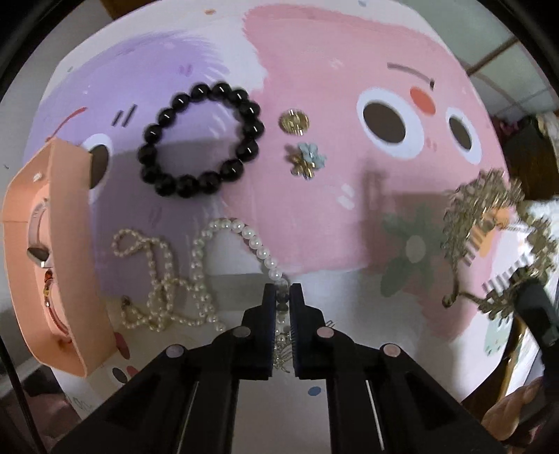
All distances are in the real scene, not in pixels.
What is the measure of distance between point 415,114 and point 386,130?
1.92 inches

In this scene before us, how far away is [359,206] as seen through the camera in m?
0.138

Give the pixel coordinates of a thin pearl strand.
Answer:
(169,266)

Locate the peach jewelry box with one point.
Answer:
(52, 251)

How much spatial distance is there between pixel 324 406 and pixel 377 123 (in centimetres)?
23.5

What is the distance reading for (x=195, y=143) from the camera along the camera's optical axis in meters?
0.130

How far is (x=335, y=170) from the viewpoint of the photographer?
0.449 feet

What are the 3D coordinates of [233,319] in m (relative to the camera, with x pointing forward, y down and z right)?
(0.132, 0.054, -0.029)

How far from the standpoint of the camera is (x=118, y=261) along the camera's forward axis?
126 millimetres

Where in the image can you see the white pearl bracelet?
(244, 229)

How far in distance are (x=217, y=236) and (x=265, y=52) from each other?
15.9 cm

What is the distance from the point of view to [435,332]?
0.144 m

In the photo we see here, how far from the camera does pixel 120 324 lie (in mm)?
126

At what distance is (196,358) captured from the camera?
6.9 centimetres

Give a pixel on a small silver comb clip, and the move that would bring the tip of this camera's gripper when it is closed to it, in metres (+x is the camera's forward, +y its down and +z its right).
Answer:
(284, 353), offset (0.001, 0.044, 0.004)

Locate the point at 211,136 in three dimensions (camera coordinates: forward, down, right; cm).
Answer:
(13.1, -6.9, -4.6)

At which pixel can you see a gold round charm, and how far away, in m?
(294, 121), 0.133 m

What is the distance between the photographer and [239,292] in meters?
0.133

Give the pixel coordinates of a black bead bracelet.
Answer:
(201,139)

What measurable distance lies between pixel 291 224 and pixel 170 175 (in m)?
0.084
